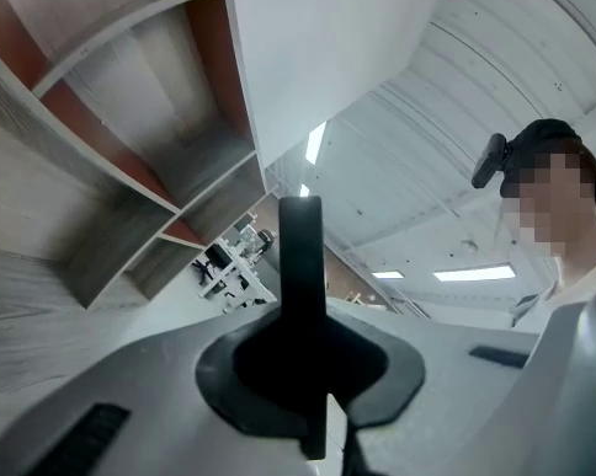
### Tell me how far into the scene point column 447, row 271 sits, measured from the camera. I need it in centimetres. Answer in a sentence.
Point column 447, row 271 sits 263.6 centimetres from the camera.

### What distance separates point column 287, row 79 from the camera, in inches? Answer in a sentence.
Point column 287, row 79 has a depth from the camera of 15.1 inches.

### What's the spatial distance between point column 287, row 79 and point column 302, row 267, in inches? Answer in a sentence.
The real-world distance between point column 287, row 79 and point column 302, row 267 is approximately 20.7 inches.

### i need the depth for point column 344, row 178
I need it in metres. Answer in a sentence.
Point column 344, row 178 lies at roughly 2.992 metres from the camera.

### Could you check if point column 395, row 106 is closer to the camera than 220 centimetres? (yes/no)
Yes.

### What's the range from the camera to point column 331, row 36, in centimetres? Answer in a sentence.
Point column 331, row 36 sits 32.4 centimetres from the camera.

